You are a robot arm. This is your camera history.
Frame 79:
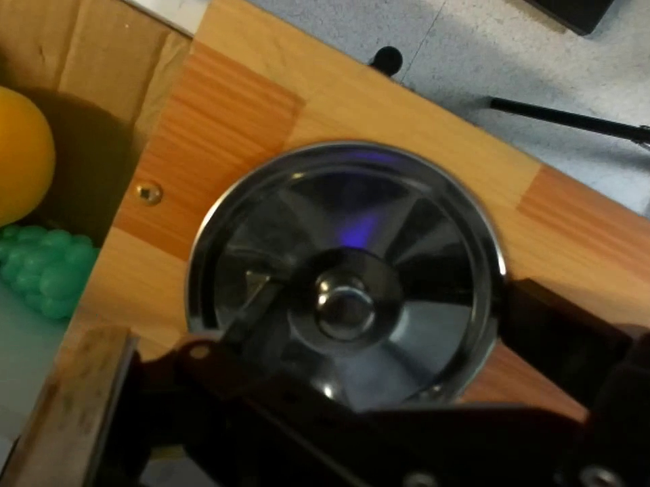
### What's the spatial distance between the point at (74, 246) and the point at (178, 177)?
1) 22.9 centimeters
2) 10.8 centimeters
2

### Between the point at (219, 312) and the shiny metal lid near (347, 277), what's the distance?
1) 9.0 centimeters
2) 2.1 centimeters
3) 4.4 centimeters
3

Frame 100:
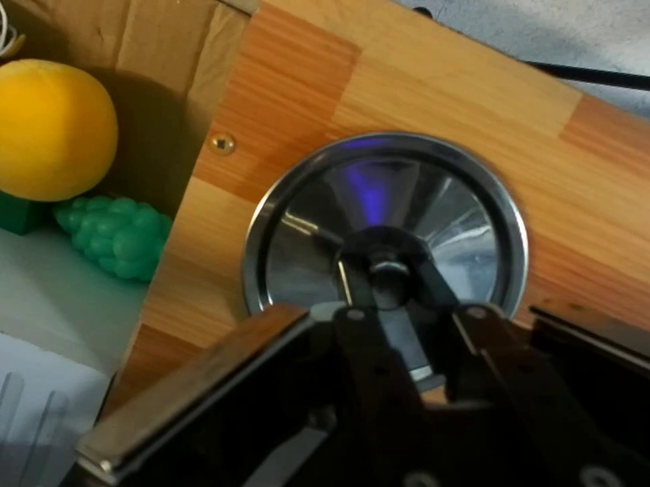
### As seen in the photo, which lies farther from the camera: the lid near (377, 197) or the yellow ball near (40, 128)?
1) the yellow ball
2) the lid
1

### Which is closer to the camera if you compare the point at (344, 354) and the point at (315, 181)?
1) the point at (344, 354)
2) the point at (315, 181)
1

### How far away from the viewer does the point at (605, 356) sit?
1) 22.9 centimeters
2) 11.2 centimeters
2

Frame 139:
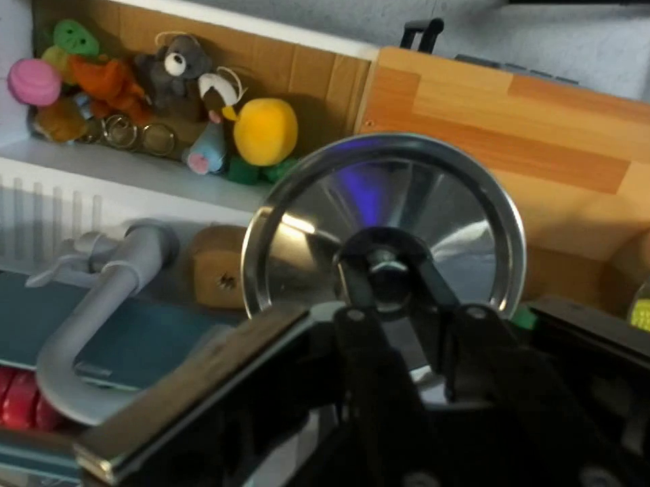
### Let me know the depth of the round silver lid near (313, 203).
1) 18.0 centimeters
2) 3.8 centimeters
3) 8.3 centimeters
1

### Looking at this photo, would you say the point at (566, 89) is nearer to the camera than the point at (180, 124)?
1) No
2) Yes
2

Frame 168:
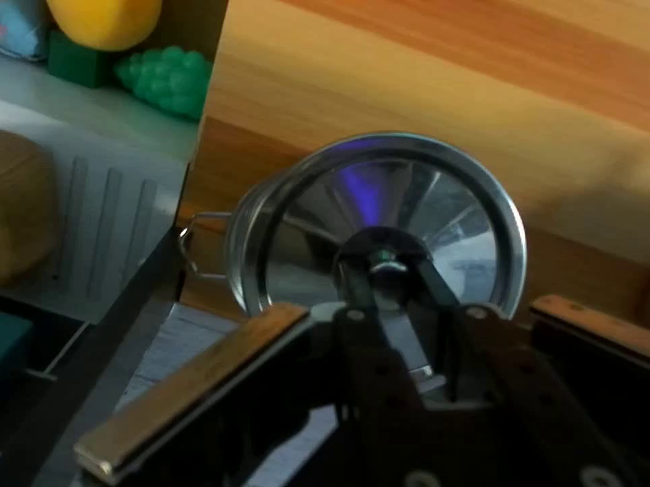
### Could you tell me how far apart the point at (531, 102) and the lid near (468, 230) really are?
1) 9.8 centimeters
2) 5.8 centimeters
1

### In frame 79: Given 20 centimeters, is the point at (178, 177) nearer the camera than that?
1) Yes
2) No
1

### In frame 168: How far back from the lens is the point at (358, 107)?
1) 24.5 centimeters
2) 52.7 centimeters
1

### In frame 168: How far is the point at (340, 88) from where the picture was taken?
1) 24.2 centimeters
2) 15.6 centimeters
1

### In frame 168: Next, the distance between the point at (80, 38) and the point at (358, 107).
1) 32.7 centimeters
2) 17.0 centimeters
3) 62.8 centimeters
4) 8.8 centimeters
2

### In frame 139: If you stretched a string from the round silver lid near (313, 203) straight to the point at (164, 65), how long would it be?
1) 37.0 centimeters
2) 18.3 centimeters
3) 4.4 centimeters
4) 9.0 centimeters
1

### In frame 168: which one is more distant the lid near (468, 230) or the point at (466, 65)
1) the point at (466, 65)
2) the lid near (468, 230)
1

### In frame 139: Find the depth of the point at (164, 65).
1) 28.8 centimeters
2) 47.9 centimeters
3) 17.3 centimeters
2

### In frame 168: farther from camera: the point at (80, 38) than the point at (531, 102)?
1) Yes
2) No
1

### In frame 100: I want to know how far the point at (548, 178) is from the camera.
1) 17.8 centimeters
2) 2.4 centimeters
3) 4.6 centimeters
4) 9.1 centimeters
1

